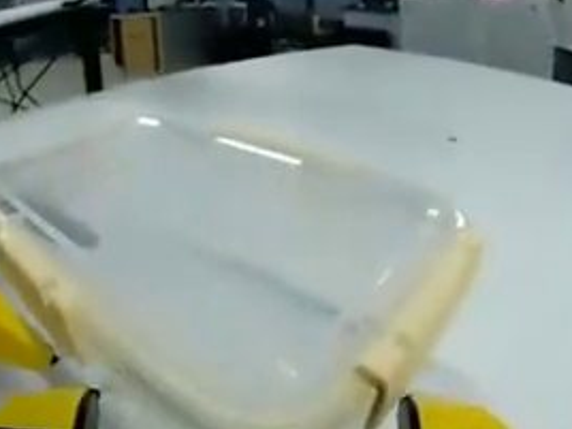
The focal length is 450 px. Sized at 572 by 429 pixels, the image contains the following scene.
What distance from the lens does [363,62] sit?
0.846 metres

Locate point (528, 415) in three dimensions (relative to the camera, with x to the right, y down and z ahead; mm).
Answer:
(95, 77, 145)

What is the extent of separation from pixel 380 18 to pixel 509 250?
15.177 feet

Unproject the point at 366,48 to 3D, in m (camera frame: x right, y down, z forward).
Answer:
(0.207, -0.413, 1.068)

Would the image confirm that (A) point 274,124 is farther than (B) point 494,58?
No

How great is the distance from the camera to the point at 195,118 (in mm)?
489

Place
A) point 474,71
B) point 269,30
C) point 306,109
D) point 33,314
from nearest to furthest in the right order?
point 33,314 → point 306,109 → point 474,71 → point 269,30

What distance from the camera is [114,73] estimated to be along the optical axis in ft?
15.076

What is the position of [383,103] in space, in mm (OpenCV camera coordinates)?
(125, -139, 555)

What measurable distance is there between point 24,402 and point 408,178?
1.004ft

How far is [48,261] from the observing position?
129mm

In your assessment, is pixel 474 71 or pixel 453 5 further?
pixel 453 5

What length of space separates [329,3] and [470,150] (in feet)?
15.861

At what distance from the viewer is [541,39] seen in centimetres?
111.7

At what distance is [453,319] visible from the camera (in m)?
0.197

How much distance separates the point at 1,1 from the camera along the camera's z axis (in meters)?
4.229

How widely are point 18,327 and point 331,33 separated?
16.537 feet

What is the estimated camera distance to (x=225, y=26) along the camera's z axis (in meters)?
5.021

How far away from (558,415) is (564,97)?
71.5cm

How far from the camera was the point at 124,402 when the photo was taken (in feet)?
0.497

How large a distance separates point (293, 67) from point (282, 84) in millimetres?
161

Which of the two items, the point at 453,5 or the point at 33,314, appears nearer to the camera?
the point at 33,314

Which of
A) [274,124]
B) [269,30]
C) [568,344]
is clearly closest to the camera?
[568,344]
